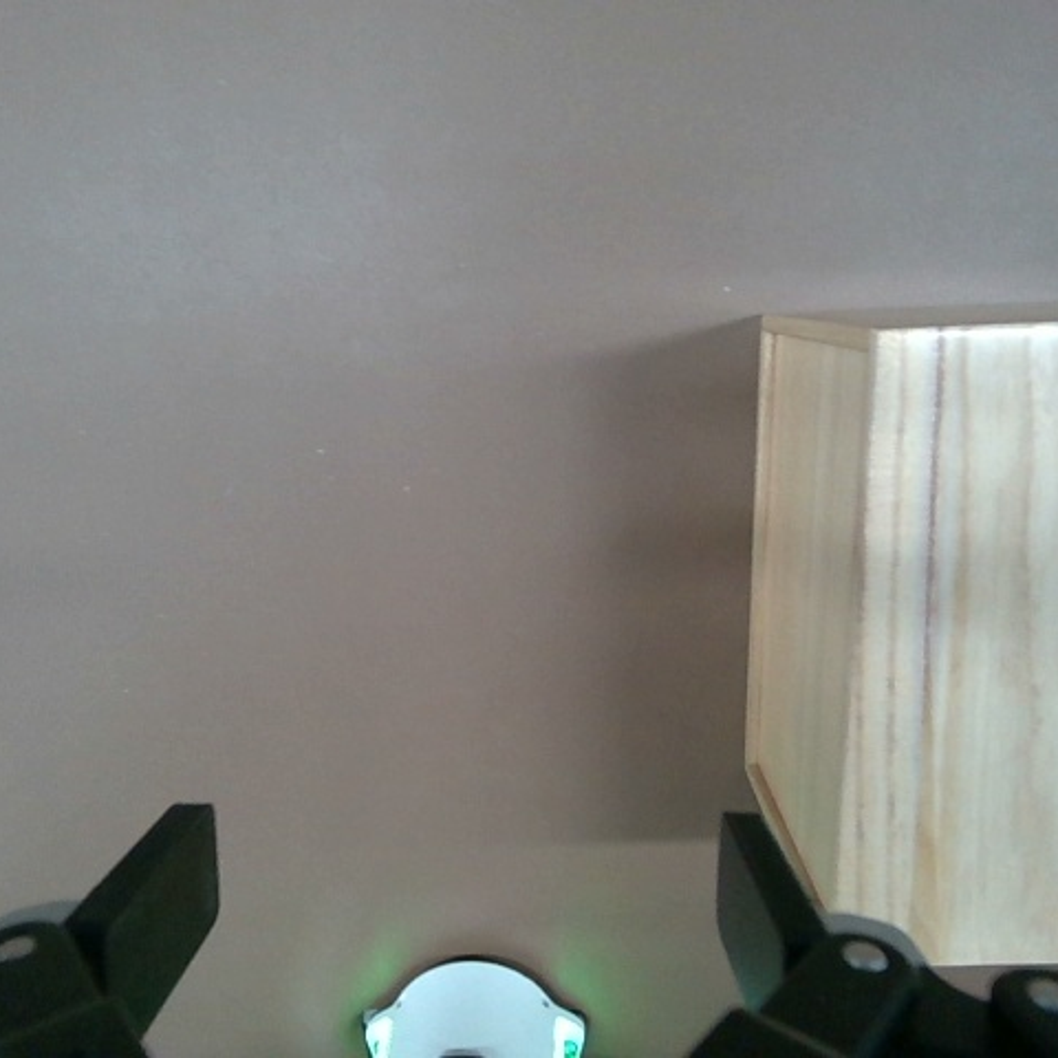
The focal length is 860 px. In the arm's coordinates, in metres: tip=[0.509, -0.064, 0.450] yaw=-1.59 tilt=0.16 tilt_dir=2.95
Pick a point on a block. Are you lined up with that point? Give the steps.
Block: pixel (984, 699)
Spot straight below the gripper: (525, 472)
Offset right in the picture ≈ 0.232 m
Offset up in the picture ≈ -0.083 m
Picture right, in the arm's axes = (cos(yaw), sin(yaw)) = (cos(-1.59), sin(-1.59)) = (-0.019, -1.000)
Picture up, in the arm's axes = (-sin(yaw), cos(yaw)) = (1.000, -0.019)
Move = offset right · picture right + offset up · picture up = 0.232 · (-0.019, -1.000) + (-0.083) · (1.000, -0.019) = (-0.087, -0.230) m
New position = tip + move = (0.509, -0.064) + (-0.087, -0.230) = (0.422, -0.294) m
Length of the move = √((-0.087)² + (-0.230)²) = 0.246 m
Lined up (within 0.02 m)? 0.246 ≥ 0.02, so no
